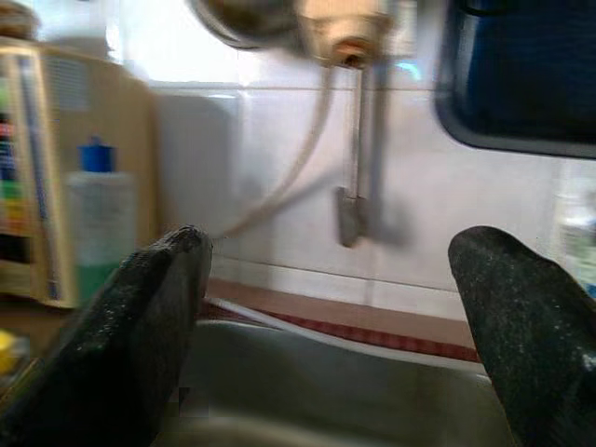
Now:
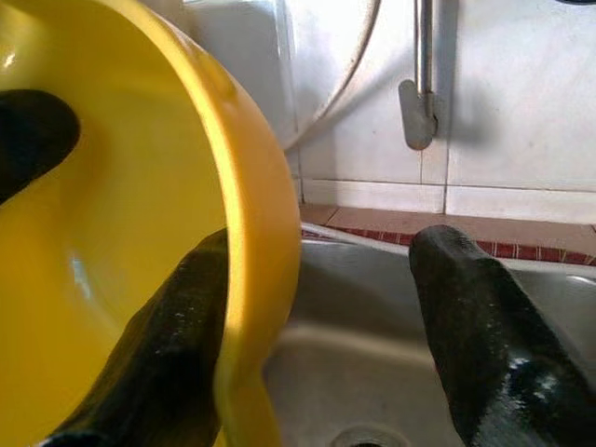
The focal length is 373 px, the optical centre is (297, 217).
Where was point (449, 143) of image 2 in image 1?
[374, 243]
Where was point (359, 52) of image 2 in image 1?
[305, 155]
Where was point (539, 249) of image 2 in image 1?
[449, 346]
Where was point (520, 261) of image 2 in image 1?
[433, 356]
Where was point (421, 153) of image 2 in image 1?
[350, 249]
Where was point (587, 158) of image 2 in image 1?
hidden
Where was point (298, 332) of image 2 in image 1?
[217, 422]
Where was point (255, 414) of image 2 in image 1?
out of view
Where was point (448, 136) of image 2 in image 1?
[374, 237]
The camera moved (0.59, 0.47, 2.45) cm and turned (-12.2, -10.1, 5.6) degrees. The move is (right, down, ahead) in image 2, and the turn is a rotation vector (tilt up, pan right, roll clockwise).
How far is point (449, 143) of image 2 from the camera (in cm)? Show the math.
Same point in image 1: (374, 243)
Lens distortion: small
Corrected for the turn = (374, 243) rotated by (12.2, 10.1, -5.6) degrees = (446, 151)
Shift in y = 151 − 143 = 8 px, too small to triangulate
Depth ≈ 42.7 cm
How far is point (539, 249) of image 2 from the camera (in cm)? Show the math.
Same point in image 1: (449, 346)
Lens distortion: small
Corrected for the turn = (449, 346) rotated by (12.2, 10.1, -5.6) degrees = (532, 251)
Shift in x = 532 − 539 = -7 px, too small to triangulate
Depth ≈ 36.9 cm
